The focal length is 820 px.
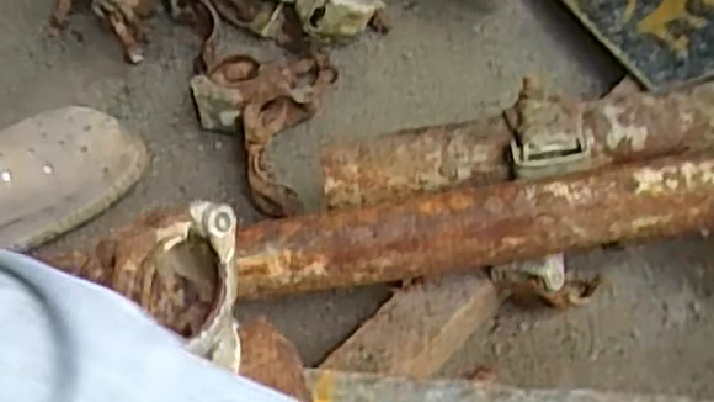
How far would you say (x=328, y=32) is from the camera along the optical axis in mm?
735

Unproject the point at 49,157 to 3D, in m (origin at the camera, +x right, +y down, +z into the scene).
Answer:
(-0.240, -0.034, 0.640)

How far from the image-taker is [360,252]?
485mm

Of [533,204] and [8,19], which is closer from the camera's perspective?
[533,204]

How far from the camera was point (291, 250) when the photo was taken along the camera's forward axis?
487 mm

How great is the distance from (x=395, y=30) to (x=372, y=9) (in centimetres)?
3.4

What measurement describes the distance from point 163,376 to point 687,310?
0.458 metres

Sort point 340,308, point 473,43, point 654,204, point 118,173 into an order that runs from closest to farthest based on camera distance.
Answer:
point 654,204 < point 340,308 < point 118,173 < point 473,43

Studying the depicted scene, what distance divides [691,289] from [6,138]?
528 millimetres

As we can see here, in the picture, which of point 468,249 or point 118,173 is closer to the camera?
point 468,249

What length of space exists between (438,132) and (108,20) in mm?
390

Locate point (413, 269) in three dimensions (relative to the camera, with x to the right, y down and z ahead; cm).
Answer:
(3.3, 4.1, 48.9)

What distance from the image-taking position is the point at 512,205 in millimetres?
477

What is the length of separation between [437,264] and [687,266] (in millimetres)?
219

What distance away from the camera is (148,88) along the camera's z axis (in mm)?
752

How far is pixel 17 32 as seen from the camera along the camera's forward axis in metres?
0.802

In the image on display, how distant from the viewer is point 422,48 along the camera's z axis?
0.775 m

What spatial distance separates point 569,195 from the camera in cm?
47.4

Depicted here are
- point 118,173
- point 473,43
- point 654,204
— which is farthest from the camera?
point 473,43

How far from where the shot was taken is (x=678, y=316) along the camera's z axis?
57.2 cm

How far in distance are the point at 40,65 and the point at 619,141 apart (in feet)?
1.805

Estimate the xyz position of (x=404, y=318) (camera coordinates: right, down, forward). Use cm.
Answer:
(3.2, 7.8, 54.5)

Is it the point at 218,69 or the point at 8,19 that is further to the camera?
the point at 8,19
